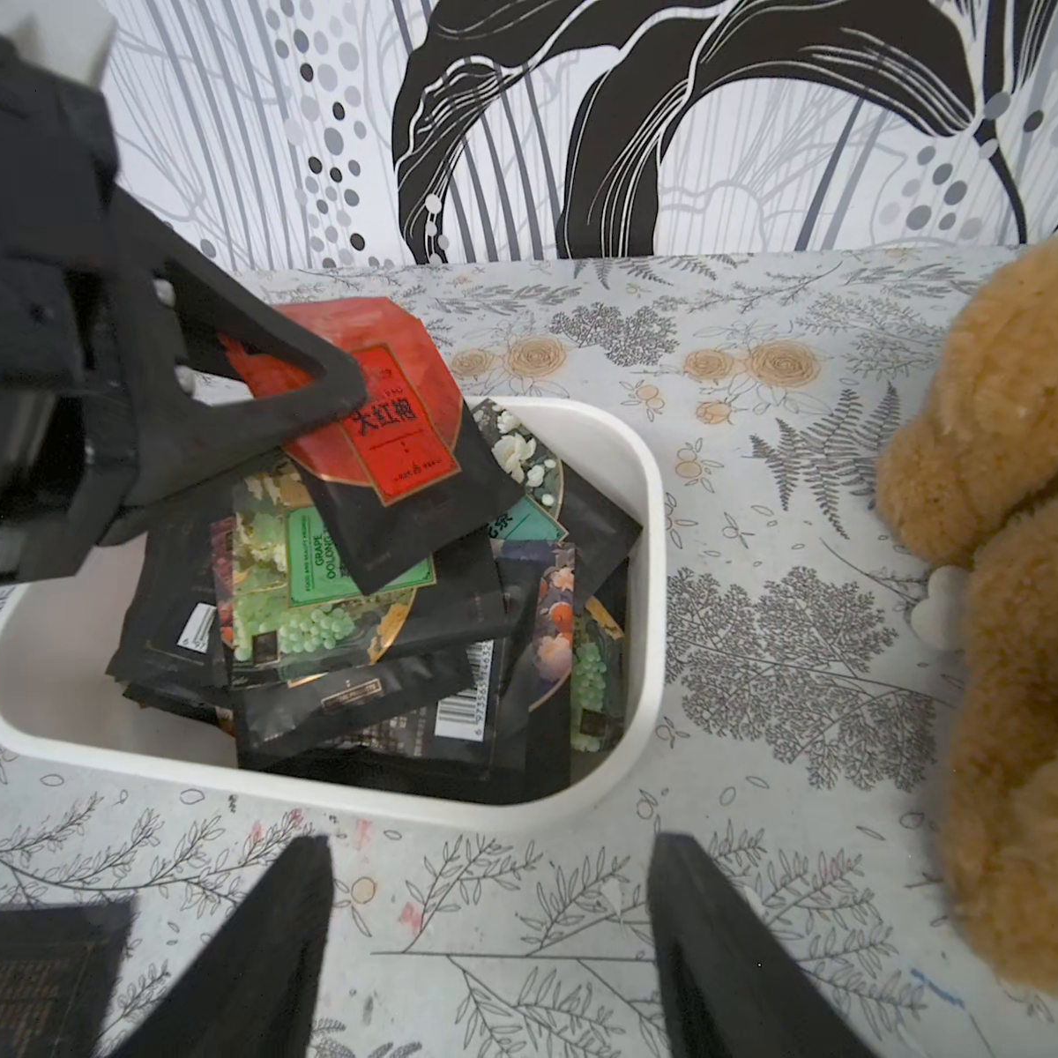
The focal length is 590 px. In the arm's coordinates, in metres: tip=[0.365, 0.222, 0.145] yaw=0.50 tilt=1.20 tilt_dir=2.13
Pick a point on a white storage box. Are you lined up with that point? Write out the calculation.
White storage box: at (60, 714)
Going straight down, the gripper lands at: (550, 983)
Error right in the image ≈ -0.183 m
Error up in the image ≈ 0.076 m
Image right, in the arm's axes = (cos(yaw), sin(yaw)) = (cos(0.50), sin(0.50)) = (0.878, 0.479)
Image up, in the arm's axes = (-sin(yaw), cos(yaw)) = (-0.479, 0.878)
Move = error right × image right + error up × image up = -0.183 × (0.878, 0.479) + 0.076 × (-0.479, 0.878) = (-0.197, -0.021) m
Goal = tip + move = (0.365, 0.222) + (-0.197, -0.021) = (0.168, 0.201) m
Distance to move = √((-0.197)² + (-0.021)²) = 0.198 m
Lined up (within 0.02 m)? 0.198 ≥ 0.02, so no
